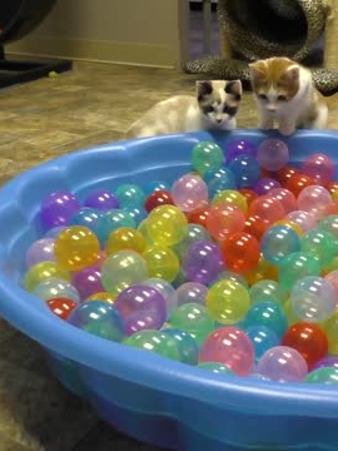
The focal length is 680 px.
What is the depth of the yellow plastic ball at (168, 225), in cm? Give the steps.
Endpoints: (143, 224), (188, 224)
Physical size ≈ 9.9 cm
Apparent size = 188 - 143 = 45 px
Distance = focal length × physical size / apparent size = 680 × 9.9 / 45 = 149.6 cm
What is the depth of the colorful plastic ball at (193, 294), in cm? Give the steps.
Endpoints: (175, 291), (207, 291)
Physical size ≈ 6.1 cm
Apparent size = 207 - 175 = 32 px
Distance = focal length × physical size / apparent size = 680 × 6.1 / 32 = 129.6 cm
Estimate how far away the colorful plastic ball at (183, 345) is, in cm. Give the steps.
Endpoints: (175, 328), (195, 364)
Physical size ≈ 6.4 cm
Apparent size = √((195 - 175)² + (364 - 328)²) = 41 px
Distance = focal length × physical size / apparent size = 680 × 6.4 / 41 = 106.1 cm
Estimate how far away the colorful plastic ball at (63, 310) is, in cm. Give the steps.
Endpoints: (46, 301), (69, 317)
Physical size ≈ 4.9 cm
Apparent size = √((69 - 46)² + (317 - 301)²) = 28 px
Distance = focal length × physical size / apparent size = 680 × 4.9 / 28 = 119.0 cm
